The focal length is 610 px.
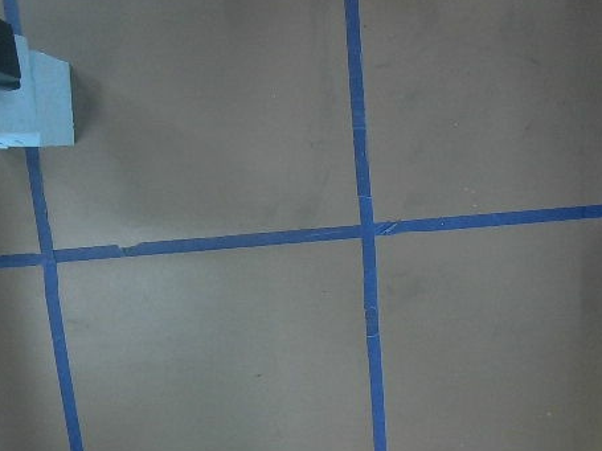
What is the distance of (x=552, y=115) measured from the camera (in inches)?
17.74

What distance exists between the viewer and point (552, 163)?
45.6cm

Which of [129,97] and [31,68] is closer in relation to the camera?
[31,68]

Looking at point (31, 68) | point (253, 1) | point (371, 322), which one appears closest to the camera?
point (31, 68)

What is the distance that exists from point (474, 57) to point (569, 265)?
173 millimetres

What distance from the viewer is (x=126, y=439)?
19.19 inches

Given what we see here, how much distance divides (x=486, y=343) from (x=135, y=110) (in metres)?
0.319

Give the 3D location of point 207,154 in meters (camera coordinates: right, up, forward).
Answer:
(-0.069, 0.052, 0.457)

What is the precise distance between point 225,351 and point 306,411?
0.081 meters

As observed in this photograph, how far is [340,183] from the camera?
1.506ft

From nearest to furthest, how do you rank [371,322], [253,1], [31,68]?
[31,68] < [253,1] < [371,322]

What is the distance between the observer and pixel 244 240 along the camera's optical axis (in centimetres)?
46.6

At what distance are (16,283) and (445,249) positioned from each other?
32.8 cm

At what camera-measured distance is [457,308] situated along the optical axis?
0.471 metres

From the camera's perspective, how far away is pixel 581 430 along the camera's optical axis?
484mm

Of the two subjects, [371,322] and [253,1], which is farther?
[371,322]

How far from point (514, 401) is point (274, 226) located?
236mm

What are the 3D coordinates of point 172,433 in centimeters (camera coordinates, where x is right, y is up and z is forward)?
(-10.3, -16.7, 48.6)

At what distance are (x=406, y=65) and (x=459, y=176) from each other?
9.0 centimetres

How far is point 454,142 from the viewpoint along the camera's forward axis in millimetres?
454

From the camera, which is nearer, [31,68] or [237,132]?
[31,68]

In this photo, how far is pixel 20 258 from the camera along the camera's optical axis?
0.469 metres

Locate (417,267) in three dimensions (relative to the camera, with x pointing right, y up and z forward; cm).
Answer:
(8.9, -3.2, 46.7)
